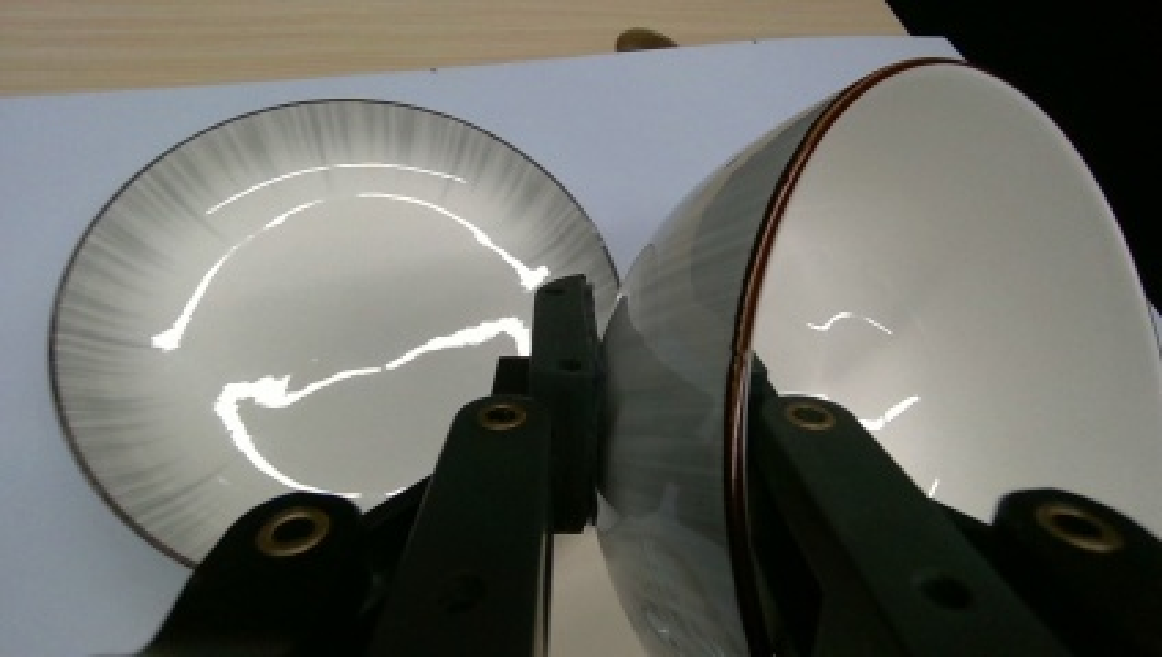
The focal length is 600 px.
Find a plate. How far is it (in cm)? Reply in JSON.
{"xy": [313, 291], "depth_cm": 22.5}
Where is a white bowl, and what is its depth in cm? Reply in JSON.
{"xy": [944, 275], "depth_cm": 16.8}
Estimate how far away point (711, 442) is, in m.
0.07
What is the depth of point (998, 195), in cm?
14.6
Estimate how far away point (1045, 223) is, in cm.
14.7
